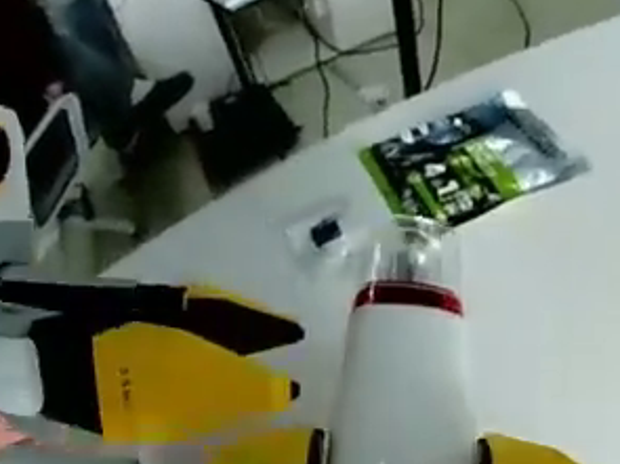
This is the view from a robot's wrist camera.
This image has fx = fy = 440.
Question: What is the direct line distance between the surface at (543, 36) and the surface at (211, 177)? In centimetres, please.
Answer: Just about 157.5 centimetres.

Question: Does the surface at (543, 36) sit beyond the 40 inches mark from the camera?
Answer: Yes.

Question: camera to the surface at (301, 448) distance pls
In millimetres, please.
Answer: Looks like 94 millimetres.

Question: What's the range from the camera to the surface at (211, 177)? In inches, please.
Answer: It's about 59.1 inches away.

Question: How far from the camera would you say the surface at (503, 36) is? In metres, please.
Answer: I'd say 1.757 metres.

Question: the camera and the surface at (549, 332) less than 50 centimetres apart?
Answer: Yes.

